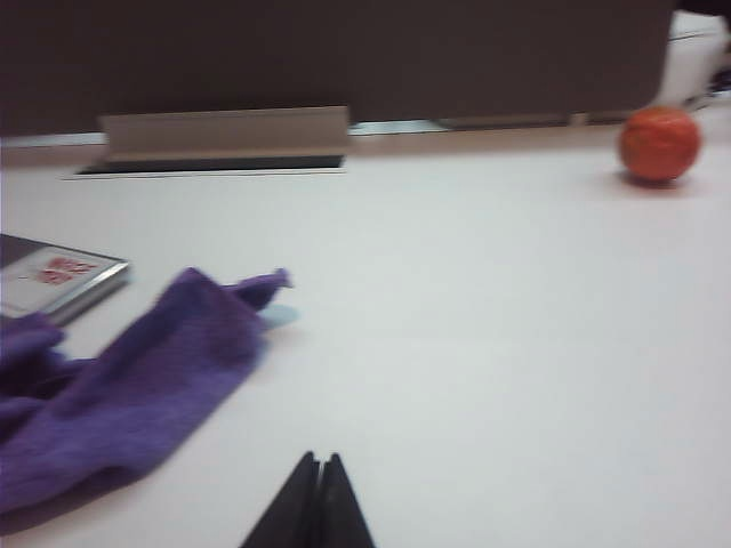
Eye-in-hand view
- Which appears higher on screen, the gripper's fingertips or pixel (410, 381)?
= pixel (410, 381)
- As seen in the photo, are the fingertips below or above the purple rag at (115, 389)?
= below
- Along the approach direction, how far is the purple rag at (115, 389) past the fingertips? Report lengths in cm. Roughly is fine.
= 16
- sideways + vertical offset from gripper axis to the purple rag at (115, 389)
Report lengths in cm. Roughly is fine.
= left by 14, then down by 13
